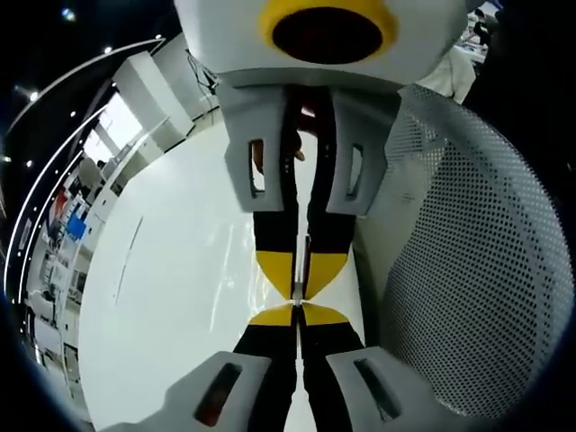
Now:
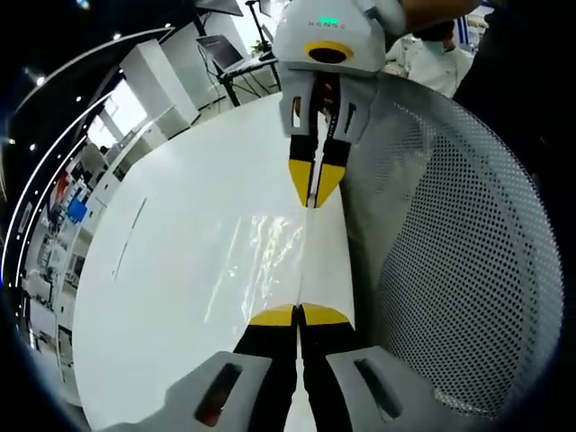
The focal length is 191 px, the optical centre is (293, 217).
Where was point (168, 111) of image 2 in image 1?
[163, 123]
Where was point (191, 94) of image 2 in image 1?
[184, 104]
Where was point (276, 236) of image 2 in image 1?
hidden
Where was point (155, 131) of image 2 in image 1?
[150, 145]
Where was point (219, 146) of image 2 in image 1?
[213, 161]
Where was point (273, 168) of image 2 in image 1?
hidden
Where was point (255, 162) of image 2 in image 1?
hidden
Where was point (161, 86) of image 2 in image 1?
[154, 99]
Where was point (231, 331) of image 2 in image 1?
hidden
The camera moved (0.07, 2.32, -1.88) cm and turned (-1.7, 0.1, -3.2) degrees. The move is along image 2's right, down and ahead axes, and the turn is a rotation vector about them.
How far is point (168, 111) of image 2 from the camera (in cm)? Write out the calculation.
Match in image 1: (163, 123)
Lens distortion: too large to triangulate
Estimated depth: about 299.9 cm
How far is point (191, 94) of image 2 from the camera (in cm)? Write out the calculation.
Match in image 1: (184, 104)
Lens distortion: too large to triangulate
Estimated depth: about 358.9 cm
